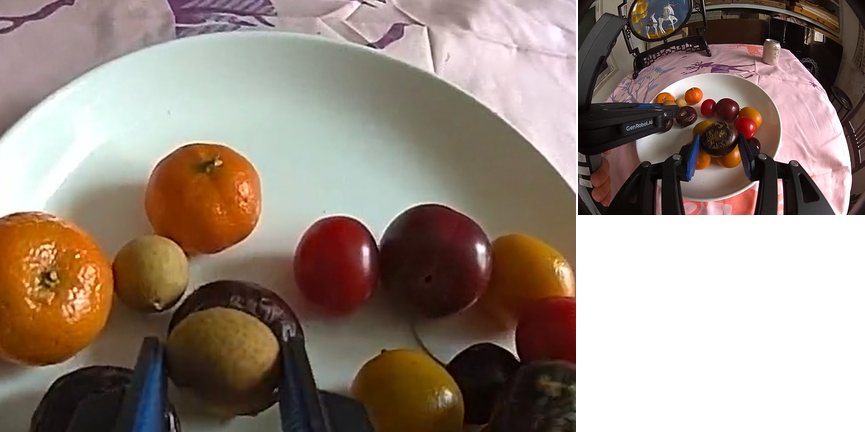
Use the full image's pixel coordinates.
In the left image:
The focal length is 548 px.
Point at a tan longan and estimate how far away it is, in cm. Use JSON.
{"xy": [225, 374], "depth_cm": 11.5}
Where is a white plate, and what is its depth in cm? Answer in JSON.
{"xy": [307, 111], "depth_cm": 22.1}
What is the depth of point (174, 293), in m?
0.16
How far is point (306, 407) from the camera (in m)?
0.09
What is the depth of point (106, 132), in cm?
19.3
